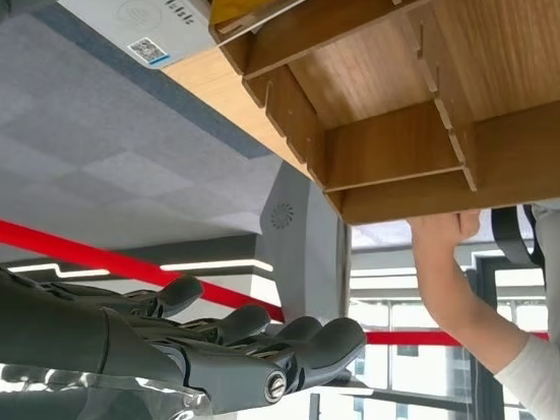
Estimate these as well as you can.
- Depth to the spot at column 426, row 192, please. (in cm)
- roughly 29.9 centimetres
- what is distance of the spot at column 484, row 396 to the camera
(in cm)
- roughly 300.3 centimetres
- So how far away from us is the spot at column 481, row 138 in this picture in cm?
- roughly 29.0 centimetres
